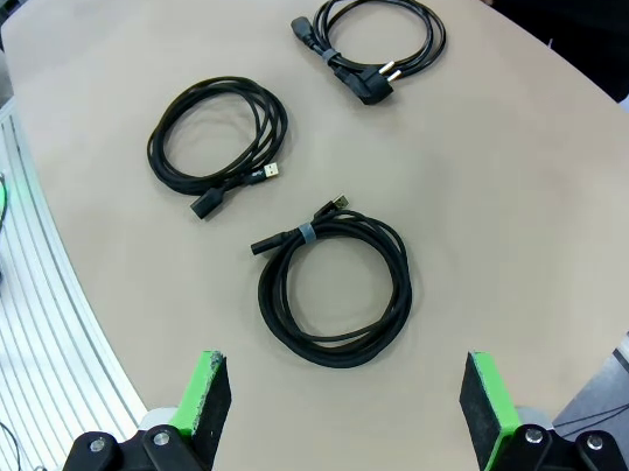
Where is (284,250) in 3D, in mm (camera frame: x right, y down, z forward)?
(-27, 13, 369)

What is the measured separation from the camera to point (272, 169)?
1.344ft

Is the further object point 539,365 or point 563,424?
point 563,424

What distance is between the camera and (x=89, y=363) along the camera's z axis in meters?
0.537

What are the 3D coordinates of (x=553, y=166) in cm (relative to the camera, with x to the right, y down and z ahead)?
(24.0, -7.2, 37.3)

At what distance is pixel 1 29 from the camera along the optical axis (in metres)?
0.701

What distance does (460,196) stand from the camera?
0.377 m

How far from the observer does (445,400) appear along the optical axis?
0.317m

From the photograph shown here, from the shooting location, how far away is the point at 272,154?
418 millimetres

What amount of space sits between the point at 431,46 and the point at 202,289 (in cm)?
36.5

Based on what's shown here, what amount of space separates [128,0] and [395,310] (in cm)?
66.0

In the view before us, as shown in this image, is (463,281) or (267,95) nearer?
(463,281)

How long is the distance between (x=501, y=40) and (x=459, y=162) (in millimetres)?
193

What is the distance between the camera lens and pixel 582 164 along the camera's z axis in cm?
36.8

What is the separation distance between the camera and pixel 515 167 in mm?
379

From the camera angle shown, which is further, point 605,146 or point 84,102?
point 84,102

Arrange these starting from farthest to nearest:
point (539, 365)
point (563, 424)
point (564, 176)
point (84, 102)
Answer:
point (563, 424)
point (84, 102)
point (564, 176)
point (539, 365)

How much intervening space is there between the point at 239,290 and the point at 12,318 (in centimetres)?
51.5

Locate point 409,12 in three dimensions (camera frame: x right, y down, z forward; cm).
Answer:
(11.7, -28.5, 47.4)

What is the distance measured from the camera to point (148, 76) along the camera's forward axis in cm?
50.7

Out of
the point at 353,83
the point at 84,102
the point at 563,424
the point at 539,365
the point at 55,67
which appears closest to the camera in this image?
the point at 539,365

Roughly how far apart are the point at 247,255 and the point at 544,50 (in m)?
0.420

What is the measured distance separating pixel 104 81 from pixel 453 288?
1.740ft
